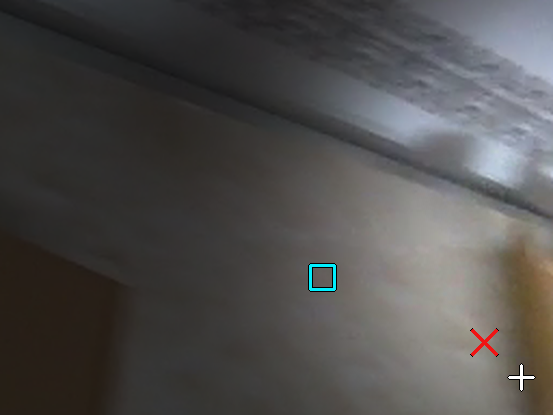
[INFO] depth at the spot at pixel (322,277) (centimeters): 52.7
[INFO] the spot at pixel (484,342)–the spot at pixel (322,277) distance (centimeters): 15.7
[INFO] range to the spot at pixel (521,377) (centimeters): 63.3
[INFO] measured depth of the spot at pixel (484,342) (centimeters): 62.0
